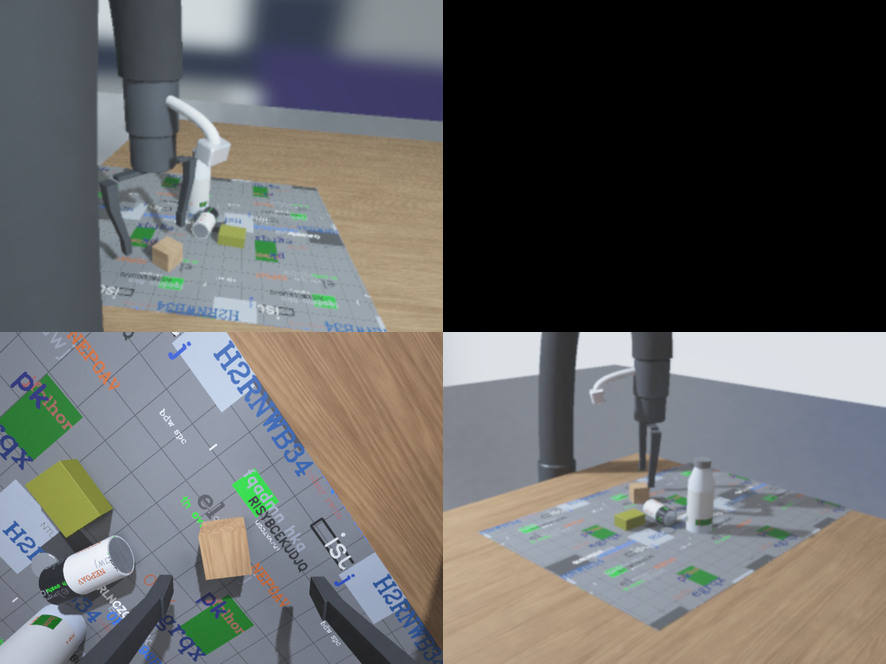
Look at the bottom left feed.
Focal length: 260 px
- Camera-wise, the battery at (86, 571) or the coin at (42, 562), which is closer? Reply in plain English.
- It looks like the battery is nearer.
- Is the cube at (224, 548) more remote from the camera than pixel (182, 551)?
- no
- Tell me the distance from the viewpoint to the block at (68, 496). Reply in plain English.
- 0.186 m, roughly.
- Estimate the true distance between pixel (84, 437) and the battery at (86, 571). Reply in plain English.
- Approximately 0.100 m.
